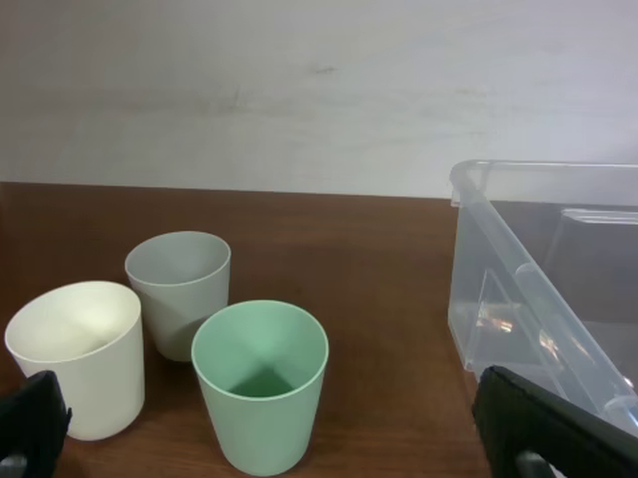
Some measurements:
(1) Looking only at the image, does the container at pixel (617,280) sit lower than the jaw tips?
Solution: no
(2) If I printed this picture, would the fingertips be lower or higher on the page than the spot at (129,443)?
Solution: higher
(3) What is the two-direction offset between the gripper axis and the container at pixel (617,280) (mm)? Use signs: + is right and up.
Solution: [283, -113]
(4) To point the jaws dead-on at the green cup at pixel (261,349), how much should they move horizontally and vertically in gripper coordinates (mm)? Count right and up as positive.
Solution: [-9, -120]
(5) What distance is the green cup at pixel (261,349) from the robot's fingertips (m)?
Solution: 0.196
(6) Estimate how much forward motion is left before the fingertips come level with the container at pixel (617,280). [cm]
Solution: 23.2
